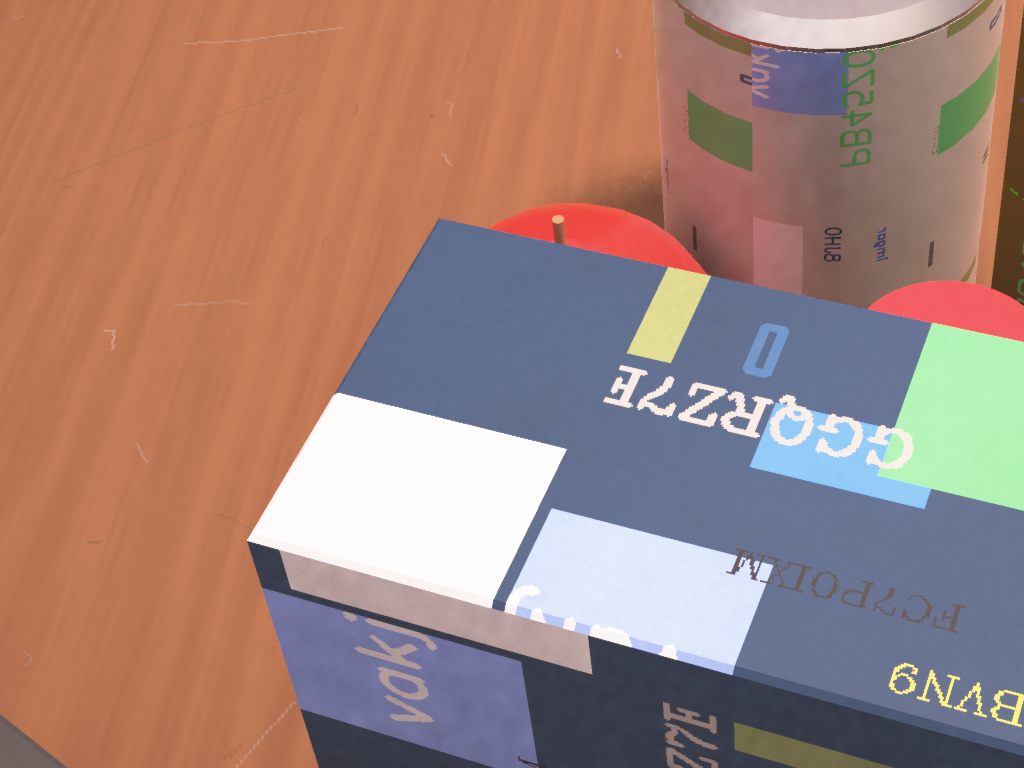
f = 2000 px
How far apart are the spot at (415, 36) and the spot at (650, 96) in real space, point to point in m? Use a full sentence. The distance from the spot at (415, 36) to the spot at (650, 96) is 0.075 metres.
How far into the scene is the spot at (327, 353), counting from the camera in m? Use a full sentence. The spot at (327, 353) appears at a camera distance of 0.496 metres.
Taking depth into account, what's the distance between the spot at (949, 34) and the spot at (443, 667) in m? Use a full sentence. The estimated distance from the spot at (443, 667) to the spot at (949, 34) is 0.203 metres.
